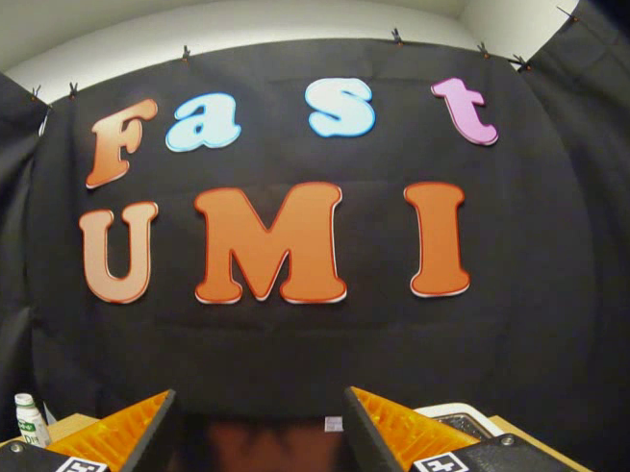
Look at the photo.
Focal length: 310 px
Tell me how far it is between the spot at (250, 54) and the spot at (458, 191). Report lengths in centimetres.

77.0 centimetres.

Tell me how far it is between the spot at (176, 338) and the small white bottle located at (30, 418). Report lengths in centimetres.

41.0 centimetres.

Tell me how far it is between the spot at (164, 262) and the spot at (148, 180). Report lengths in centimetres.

26.3 centimetres.

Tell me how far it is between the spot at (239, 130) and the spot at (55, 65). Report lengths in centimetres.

160.2 centimetres.

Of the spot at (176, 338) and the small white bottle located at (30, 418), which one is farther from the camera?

The spot at (176, 338).

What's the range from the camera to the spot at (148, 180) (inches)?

28.8 inches.

